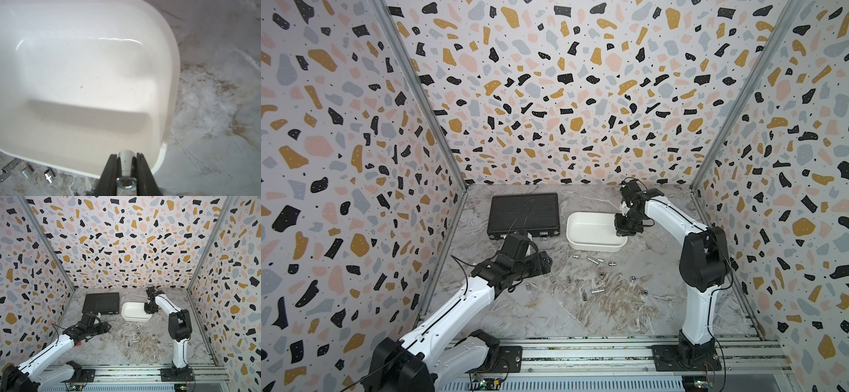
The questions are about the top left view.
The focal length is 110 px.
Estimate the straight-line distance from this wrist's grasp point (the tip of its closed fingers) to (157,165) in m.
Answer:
0.033

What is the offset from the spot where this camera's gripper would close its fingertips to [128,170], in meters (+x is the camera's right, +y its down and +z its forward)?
(0.001, -0.002, -0.017)

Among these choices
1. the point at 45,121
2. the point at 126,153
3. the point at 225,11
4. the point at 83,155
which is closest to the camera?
the point at 126,153

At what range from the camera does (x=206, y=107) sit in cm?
15.0

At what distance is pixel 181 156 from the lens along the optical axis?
0.588ft

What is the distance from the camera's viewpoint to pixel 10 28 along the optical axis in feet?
0.454

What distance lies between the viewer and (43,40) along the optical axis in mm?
154

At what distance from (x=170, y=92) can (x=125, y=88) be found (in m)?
0.081

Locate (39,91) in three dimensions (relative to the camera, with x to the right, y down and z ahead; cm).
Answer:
(-15.6, -1.1, 18.4)

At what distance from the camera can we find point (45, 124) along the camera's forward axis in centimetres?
19.3

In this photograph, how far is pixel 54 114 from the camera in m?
0.192

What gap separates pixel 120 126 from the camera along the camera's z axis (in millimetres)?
176

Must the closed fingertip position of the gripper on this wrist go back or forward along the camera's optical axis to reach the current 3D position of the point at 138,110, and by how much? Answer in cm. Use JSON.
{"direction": "forward", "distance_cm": 6.8}

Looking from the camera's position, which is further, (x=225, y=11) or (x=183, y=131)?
(x=183, y=131)

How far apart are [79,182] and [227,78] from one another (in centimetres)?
32.6

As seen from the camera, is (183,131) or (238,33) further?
(183,131)

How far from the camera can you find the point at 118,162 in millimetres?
84

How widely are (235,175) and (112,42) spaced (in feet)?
0.841

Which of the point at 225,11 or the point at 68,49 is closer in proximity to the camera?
the point at 225,11

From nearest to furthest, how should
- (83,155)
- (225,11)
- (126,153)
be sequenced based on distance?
(126,153)
(225,11)
(83,155)

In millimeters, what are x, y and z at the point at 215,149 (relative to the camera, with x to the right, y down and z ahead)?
(125, 71, 166)

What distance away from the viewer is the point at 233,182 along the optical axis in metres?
0.177

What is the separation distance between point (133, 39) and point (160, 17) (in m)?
0.065

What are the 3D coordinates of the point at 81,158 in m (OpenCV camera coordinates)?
(-0.065, 0.074, 0.143)

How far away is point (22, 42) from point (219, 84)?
0.281 m

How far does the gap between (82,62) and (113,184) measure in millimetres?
143

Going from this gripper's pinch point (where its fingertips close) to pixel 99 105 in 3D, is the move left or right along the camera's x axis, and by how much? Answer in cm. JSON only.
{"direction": "left", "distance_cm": 4.6}
